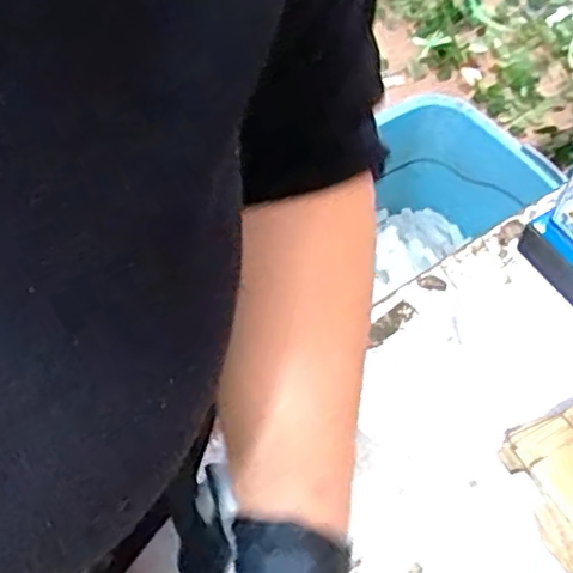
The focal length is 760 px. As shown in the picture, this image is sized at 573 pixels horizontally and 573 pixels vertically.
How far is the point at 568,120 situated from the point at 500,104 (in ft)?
0.592

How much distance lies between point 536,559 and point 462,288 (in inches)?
7.28

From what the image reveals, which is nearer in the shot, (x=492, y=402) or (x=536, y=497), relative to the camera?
(x=536, y=497)

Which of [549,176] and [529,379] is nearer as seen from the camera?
[529,379]

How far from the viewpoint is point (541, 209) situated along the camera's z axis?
1.851 ft

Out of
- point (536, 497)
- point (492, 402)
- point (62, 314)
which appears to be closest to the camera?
point (62, 314)

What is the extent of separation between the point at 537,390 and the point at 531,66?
1.796 meters

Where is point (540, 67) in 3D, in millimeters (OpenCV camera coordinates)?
(694, -597, 2065)

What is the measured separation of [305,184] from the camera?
0.310m

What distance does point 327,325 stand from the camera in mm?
322

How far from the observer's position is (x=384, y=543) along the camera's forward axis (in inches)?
17.13

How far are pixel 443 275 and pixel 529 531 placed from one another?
0.183 meters

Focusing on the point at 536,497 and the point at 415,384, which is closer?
the point at 536,497

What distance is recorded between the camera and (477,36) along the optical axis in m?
2.122

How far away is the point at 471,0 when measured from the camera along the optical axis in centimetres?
217.4

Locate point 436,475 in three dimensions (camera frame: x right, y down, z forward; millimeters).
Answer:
(90, 113, 450)

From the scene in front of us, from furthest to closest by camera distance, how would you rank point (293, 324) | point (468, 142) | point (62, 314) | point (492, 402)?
point (468, 142)
point (492, 402)
point (293, 324)
point (62, 314)

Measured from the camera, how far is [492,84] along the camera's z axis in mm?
1939

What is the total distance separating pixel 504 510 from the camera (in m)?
0.430

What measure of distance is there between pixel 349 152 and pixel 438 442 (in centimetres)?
22.1

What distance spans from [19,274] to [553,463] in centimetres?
32.7

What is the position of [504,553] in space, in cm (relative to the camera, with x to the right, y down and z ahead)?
(12.2, 14.9, 42.0)

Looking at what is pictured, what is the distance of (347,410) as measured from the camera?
0.327m
